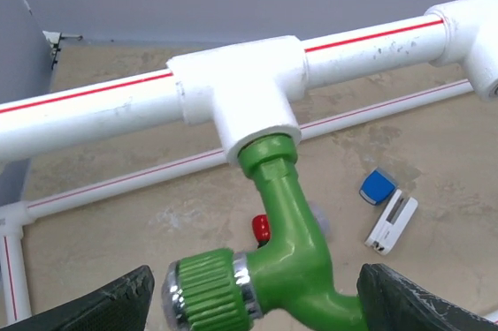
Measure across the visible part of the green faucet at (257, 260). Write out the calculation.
Actual size ≈ 7.2 cm
Edges: (162, 300), (322, 234)
Size in the image = √((322 − 162)² + (300 − 234)²) = 173 px
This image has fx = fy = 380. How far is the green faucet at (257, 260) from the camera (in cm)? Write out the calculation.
Depth = focal length × actual size / size in the image = 380 × 7.2 / 173 = 15.8 cm
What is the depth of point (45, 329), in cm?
7.9
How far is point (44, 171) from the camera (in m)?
0.571
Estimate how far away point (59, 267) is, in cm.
51.4
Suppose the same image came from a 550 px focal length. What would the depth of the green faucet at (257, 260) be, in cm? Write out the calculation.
Depth = focal length × actual size / size in the image = 550 × 7.2 / 173 = 22.9 cm
